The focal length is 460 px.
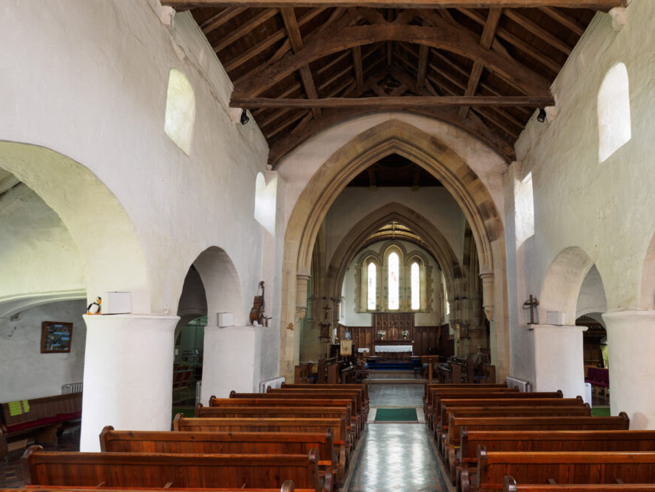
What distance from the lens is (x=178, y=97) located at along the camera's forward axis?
688 cm

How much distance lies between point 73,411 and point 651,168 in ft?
35.8

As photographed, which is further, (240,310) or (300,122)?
(300,122)

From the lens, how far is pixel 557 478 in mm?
3338

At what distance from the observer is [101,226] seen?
5.33 metres

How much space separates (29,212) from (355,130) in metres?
6.87

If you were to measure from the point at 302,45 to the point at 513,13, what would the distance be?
11.8 ft

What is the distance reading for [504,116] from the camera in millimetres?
9845

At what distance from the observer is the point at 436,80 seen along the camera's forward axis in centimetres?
1097

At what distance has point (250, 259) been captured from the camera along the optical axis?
9.35 metres

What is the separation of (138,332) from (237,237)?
3442 millimetres

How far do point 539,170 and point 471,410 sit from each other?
507 centimetres

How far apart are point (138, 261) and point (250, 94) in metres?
4.27

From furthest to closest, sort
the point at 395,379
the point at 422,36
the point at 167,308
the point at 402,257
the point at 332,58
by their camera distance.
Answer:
the point at 402,257
the point at 395,379
the point at 332,58
the point at 422,36
the point at 167,308

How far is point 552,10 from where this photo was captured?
657cm

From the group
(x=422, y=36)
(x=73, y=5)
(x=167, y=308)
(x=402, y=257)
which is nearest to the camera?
(x=73, y=5)

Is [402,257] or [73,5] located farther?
[402,257]

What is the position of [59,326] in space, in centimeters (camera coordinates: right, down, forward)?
(-540, 172, 1017)

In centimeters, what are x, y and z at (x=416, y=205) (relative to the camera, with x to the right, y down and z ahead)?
(368, -160, 1846)

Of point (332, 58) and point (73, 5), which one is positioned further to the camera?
point (332, 58)

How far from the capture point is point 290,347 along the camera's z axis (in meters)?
11.1

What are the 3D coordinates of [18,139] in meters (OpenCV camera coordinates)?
(-2.20, -0.74, 3.80)

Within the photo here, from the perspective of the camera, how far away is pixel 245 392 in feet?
28.1
